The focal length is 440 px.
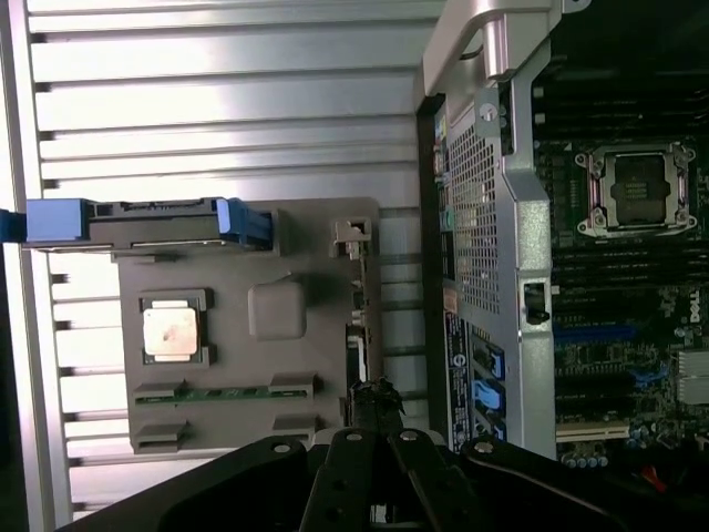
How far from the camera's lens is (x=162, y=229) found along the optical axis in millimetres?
215

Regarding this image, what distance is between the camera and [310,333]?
37.0 cm

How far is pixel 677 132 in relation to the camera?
356 millimetres

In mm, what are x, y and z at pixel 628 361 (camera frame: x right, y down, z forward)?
(233, 77, 365)

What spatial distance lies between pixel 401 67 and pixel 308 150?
0.10 meters

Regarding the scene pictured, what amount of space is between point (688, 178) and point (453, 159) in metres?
0.22

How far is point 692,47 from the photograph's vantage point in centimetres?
30.6

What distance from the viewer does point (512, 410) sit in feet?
0.72

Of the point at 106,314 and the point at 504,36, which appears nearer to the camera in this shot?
the point at 504,36

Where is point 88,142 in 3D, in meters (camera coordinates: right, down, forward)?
(-0.224, -0.109, 0.364)

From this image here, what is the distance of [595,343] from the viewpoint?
36.3cm

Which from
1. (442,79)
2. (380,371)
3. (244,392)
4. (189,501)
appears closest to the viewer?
(189,501)

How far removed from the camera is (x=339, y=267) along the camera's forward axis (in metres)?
0.37

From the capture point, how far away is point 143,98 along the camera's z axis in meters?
0.36

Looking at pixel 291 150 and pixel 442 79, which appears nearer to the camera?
pixel 442 79

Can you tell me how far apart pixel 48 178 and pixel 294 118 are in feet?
0.70

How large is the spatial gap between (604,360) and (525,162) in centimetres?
23.1

